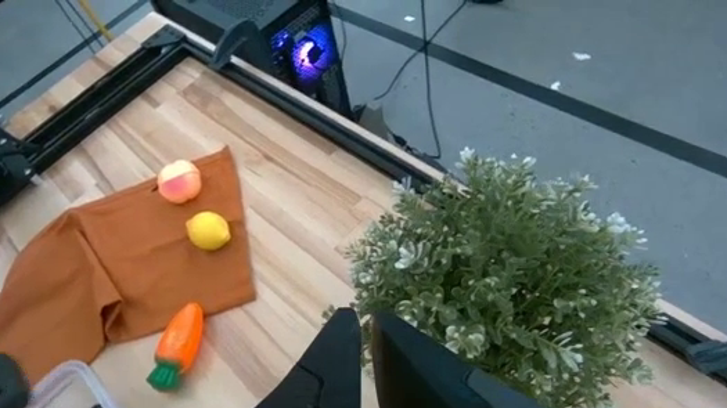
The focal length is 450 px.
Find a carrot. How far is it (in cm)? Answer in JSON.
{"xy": [175, 347], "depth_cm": 44.5}
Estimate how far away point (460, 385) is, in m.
0.07
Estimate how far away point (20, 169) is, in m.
0.66
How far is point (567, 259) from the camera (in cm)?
24.0
